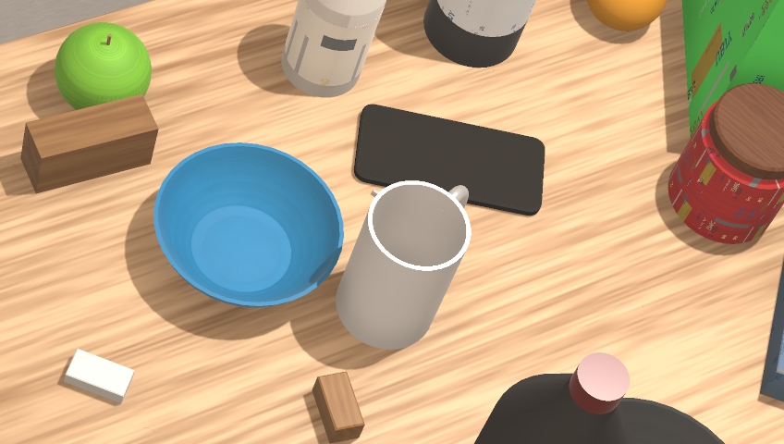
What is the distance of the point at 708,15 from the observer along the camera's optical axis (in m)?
1.714

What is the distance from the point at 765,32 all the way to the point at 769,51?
0.073 ft

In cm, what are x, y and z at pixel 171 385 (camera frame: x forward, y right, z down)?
(150.2, -15.0, 11.1)

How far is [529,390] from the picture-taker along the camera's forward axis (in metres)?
1.260

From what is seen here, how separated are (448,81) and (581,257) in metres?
0.175

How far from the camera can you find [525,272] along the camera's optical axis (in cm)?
161.6

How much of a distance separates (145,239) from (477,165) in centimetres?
25.9

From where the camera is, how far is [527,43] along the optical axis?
1.732 m

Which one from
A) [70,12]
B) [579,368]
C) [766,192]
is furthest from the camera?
[70,12]

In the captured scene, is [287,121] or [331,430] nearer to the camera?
[331,430]

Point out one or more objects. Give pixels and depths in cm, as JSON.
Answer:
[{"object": "mug", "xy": [394, 287], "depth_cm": 148.7}, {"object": "jar", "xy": [733, 166], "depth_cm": 159.9}]

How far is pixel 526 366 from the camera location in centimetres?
157.3

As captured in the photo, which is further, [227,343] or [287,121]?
[287,121]

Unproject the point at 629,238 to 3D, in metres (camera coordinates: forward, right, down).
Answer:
(1.653, 0.177, 0.012)

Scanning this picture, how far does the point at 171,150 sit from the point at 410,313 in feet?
0.740

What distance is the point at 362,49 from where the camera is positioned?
5.328ft

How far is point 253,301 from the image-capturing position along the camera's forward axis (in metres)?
1.534

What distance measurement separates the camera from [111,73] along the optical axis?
1.557m
